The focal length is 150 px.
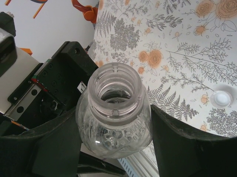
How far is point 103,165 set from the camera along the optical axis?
0.14 meters

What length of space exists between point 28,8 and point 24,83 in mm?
531

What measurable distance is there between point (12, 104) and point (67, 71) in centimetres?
6.2

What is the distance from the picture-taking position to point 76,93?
0.18 meters

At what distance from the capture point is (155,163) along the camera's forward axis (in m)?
0.39

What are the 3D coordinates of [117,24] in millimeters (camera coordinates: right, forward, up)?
(-4, 490, 215)

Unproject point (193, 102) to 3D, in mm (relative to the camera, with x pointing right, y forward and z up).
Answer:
(150, 293, -30)

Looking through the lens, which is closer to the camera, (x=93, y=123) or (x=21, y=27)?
(x=93, y=123)

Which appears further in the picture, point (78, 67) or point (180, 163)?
point (78, 67)

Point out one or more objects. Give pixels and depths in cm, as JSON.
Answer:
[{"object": "white cap", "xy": [221, 98], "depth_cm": 24.5}]

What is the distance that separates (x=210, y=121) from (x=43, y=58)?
636 mm

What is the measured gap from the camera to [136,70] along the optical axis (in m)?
0.42

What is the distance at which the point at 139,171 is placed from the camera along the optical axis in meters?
0.44

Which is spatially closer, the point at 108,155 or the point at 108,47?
the point at 108,155

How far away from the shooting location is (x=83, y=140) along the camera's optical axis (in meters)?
0.12

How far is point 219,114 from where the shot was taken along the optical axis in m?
0.26

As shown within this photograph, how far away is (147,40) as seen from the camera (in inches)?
15.17

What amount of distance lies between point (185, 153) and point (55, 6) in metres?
0.67
